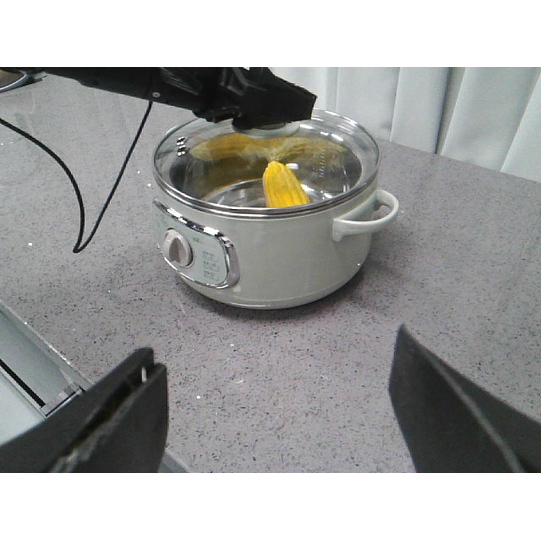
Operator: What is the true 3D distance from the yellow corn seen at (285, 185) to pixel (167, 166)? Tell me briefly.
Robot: Close to 13.0 cm.
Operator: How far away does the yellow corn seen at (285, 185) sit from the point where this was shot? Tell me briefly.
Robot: Around 47.0 cm.
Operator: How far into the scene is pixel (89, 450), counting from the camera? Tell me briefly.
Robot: Somewhere near 7.3 cm.
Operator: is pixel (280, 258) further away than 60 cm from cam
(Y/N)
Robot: N
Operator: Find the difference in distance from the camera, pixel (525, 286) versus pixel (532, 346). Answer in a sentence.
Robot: Pixel (525, 286) is 6.3 cm farther back.
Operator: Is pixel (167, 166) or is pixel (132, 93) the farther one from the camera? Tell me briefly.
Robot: Probably pixel (167, 166).
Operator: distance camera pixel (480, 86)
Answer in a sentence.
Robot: It's 62.8 cm away.
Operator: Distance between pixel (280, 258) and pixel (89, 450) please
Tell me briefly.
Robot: approx 31.5 cm
